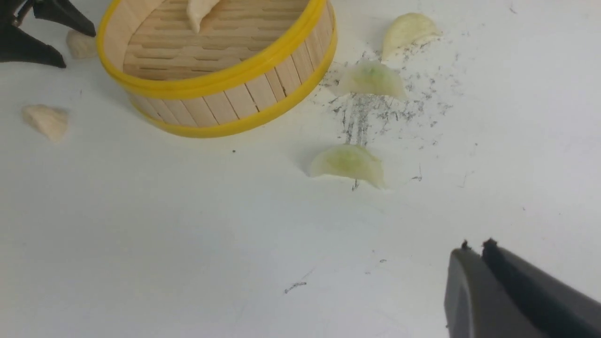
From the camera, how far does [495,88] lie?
35.6 centimetres

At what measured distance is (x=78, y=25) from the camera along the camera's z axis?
46.5cm

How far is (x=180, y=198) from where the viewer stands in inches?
14.62

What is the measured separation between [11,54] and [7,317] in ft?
0.832

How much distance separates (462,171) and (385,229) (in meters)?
0.074

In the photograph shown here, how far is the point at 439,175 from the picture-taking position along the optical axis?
32.4 cm

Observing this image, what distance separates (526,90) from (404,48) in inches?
4.56

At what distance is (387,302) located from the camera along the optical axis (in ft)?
0.925

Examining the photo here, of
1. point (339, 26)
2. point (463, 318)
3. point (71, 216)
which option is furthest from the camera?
point (339, 26)

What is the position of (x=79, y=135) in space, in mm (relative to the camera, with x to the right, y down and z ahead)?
(-241, -43, 448)

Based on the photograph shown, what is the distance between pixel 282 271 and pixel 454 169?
150 mm

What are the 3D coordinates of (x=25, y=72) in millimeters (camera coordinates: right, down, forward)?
(-358, -131, 538)

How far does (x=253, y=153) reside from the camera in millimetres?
379

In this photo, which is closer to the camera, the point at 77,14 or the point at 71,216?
the point at 71,216

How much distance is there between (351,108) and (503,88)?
0.126 metres

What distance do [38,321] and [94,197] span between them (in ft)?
0.370

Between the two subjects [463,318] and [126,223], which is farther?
[126,223]

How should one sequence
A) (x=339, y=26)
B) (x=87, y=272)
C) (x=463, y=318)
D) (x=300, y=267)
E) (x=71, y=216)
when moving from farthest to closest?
(x=339, y=26) → (x=71, y=216) → (x=87, y=272) → (x=300, y=267) → (x=463, y=318)

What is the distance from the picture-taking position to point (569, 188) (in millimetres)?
295

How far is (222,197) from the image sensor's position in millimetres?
360

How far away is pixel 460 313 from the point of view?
8.9 centimetres

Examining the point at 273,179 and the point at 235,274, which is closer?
the point at 235,274

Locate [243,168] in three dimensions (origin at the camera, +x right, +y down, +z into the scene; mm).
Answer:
(-58, -7, 372)
